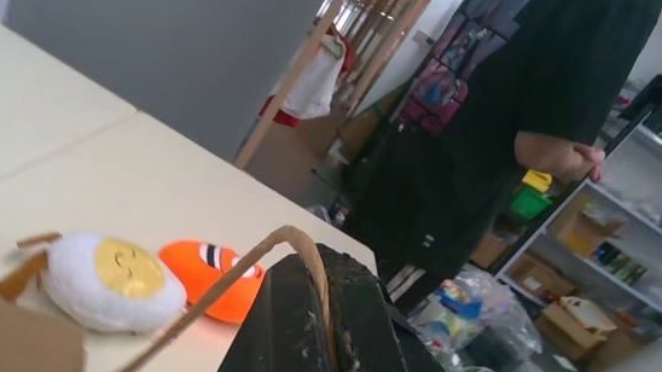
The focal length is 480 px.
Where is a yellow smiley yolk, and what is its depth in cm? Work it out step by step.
Pixel: (126, 268)
Edge pixels: (95, 252), (161, 288)
Apparent size = √((161 - 95)² + (288 - 252)²) = 75 px
True size ≈ 4.9 cm
Depth = focal length · true size / apparent size = 480 · 4.9 / 75 = 31.4 cm
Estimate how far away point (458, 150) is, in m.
0.911
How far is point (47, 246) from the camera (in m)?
0.334
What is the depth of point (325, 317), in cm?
6.9
